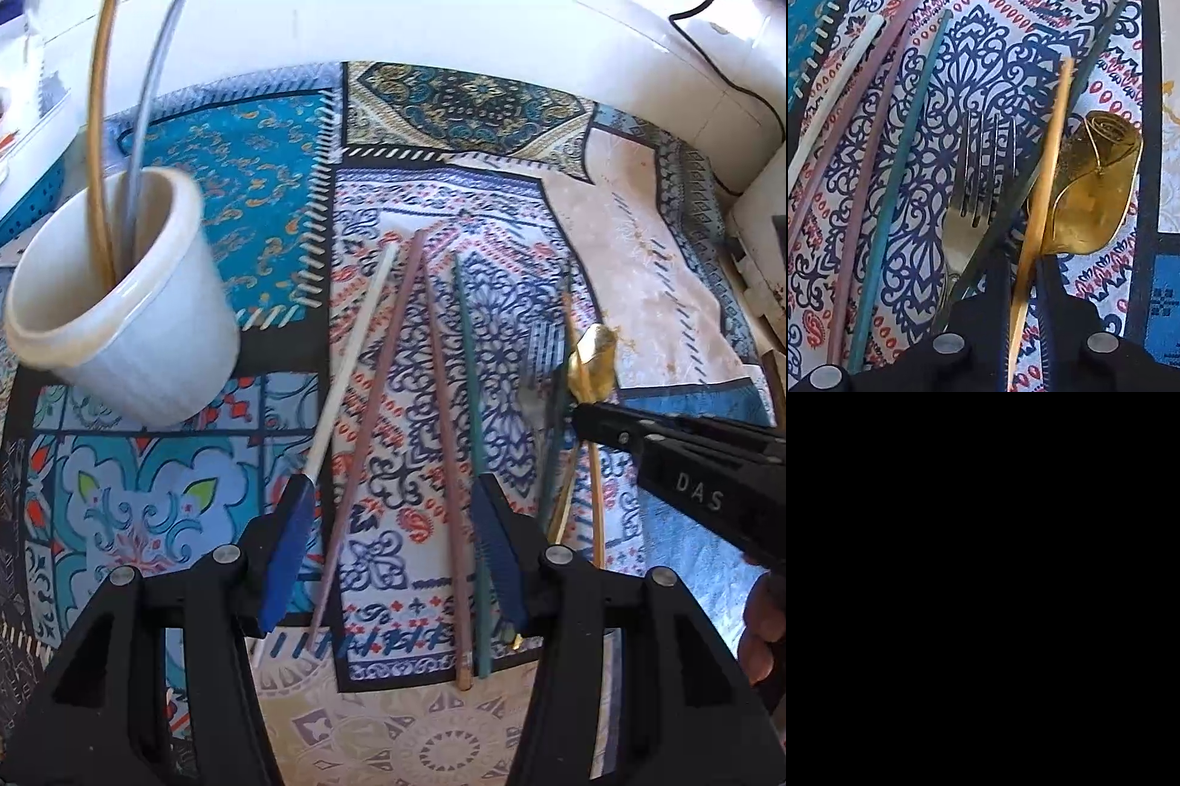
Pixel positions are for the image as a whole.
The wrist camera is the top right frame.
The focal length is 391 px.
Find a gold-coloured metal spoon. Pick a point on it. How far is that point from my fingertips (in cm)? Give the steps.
Where the fingertips would meet: at (1019, 278), depth: about 12.9 cm
Gold-coloured metal spoon: at (1094, 184), depth: about 12.3 cm
Forward = object depth - fingertip depth = 12.3 - 12.9 = -0.6 cm
Right of the fingertips: about 2.4 cm
Down from the fingertips: about -3.2 cm
Straight-line distance = sqrt(forward^2 + right^2 + down^2) = sqrt((-0.6)^2 + 2.4^2 + (-3.2)^2) = 4.0 cm
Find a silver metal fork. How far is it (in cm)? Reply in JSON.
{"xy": [973, 184], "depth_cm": 14.5}
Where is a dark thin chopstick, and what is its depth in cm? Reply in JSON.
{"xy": [1091, 50], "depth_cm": 14.2}
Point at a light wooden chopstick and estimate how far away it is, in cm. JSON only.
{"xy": [1048, 170], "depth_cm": 12.5}
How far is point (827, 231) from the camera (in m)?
0.16
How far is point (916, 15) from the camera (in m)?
0.18
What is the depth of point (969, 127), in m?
0.15
